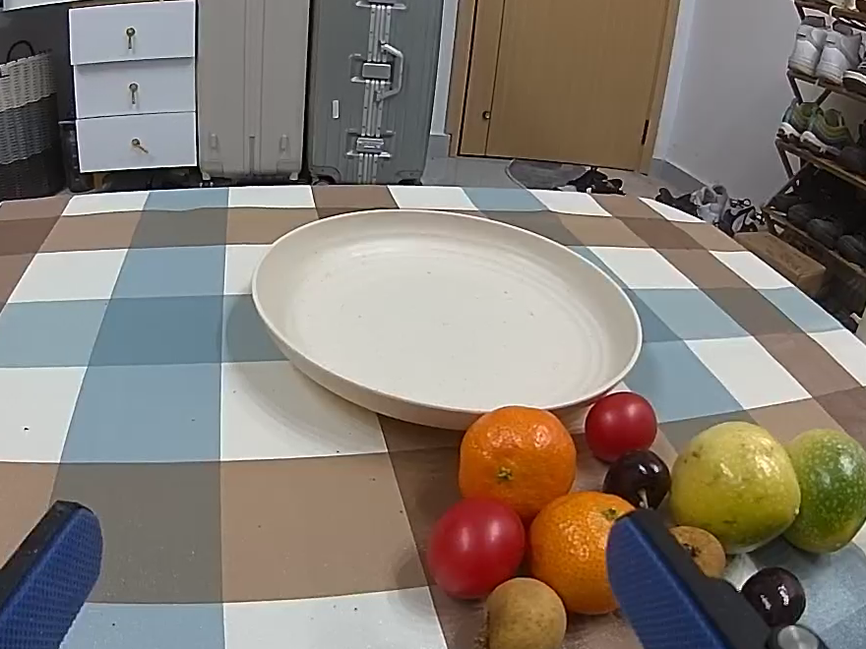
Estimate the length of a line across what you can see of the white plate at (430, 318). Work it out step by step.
Physical size ≈ 19.3 cm
Edges: (253, 292), (640, 347)
Size in pixels = √((640 − 253)² + (347 − 292)²) = 391 px
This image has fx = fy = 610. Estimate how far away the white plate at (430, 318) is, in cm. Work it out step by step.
Depth = focal length × physical size ÷ size in pixels = 610 × 19.3 ÷ 391 = 30.1 cm
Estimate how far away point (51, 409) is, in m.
0.246
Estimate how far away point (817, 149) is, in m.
1.276
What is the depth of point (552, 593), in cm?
15.9
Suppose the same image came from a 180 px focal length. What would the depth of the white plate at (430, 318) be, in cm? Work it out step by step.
Depth = focal length × physical size ÷ size in pixels = 180 × 19.3 ÷ 391 = 8.9 cm
